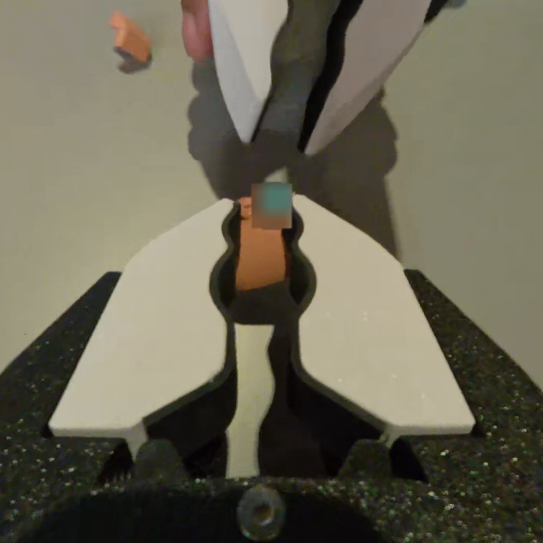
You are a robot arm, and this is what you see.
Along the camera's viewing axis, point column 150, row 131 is 182 mm out.
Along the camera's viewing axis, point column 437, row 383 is 72 mm out.
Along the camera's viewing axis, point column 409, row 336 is 80 mm out.
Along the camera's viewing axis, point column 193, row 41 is 134 mm out.
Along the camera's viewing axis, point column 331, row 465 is 150 mm out.
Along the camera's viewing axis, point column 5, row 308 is 148 mm out.
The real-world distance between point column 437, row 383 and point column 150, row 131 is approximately 162 mm.
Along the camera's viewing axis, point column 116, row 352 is 77 mm out.
